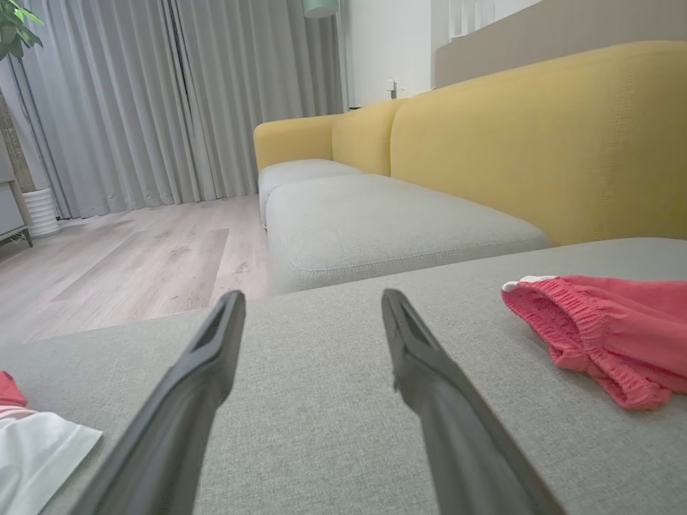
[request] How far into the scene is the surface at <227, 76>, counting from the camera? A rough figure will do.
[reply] 329 cm
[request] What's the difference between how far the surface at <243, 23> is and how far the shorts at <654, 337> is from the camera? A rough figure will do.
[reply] 298 cm
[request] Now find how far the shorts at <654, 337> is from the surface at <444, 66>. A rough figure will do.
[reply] 182 cm
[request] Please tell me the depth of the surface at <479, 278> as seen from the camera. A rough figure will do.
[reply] 44 cm
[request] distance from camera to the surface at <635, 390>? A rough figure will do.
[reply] 22 cm
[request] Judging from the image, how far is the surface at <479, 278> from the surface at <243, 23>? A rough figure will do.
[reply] 368 cm
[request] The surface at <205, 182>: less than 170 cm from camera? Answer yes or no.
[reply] No
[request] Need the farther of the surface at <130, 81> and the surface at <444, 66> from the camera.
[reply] The surface at <130, 81>
